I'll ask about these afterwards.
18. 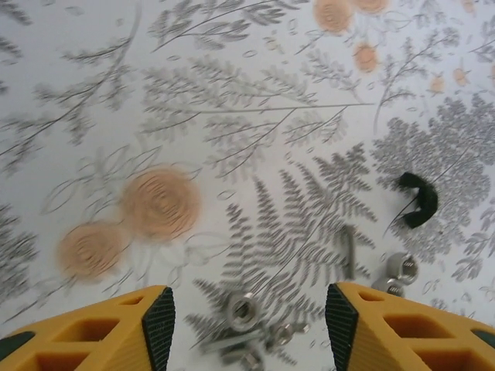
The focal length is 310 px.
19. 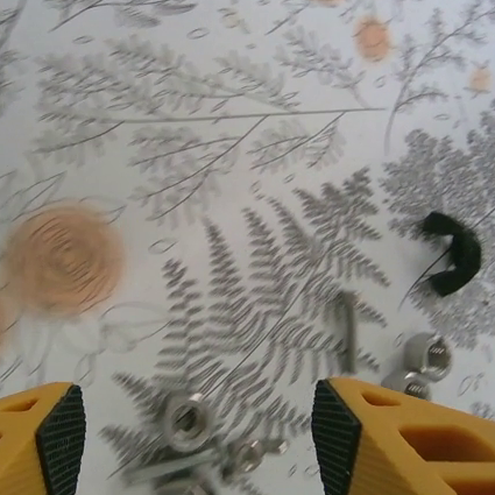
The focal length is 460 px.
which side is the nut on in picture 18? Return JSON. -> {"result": "right"}
